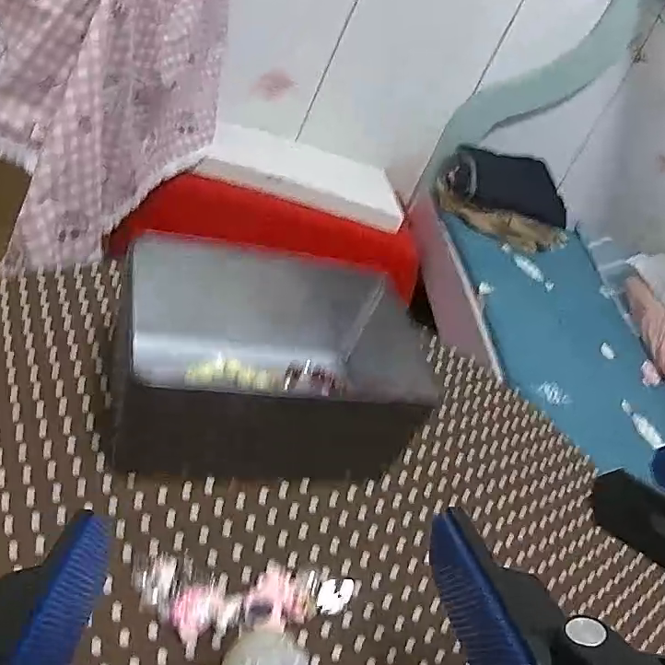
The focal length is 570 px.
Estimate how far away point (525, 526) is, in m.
0.310
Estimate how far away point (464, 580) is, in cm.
9.5
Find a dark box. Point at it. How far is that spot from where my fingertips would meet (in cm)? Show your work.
Where the fingertips would meet: at (271, 521), depth ≈ 13.1 cm
Dark box: at (196, 301), depth ≈ 30.2 cm
Ahead = object depth - fingertip depth = 30.2 - 13.1 = 17.1 cm
Right of the fingertips ≈ -4.0 cm
Down from the fingertips ≈ -7.3 cm
Distance = sqrt(ahead^2 + right^2 + down^2) = sqrt(17.1^2 + (-4.0)^2 + (-7.3)^2) = 19.0 cm
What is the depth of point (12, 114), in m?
0.689
